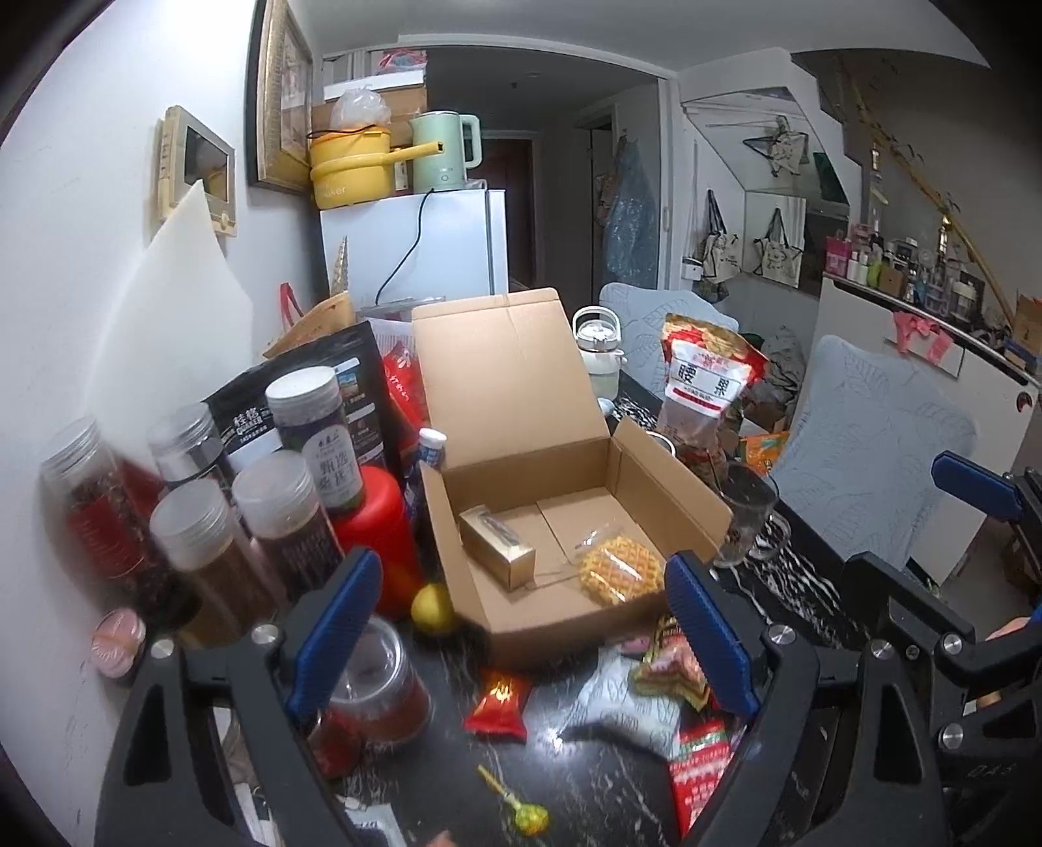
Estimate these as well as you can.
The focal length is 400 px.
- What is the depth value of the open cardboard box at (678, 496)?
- Estimated at 41.4 cm.
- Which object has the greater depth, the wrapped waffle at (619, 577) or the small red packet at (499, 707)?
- Probably the wrapped waffle.
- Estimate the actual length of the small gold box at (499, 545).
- I make the small gold box at (499, 545) about 11.6 cm.
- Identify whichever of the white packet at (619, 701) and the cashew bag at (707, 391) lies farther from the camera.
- The cashew bag is further.
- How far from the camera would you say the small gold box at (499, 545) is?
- It's roughly 42.5 cm from the lens.
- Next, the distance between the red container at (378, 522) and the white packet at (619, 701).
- That's roughly 25.6 cm.
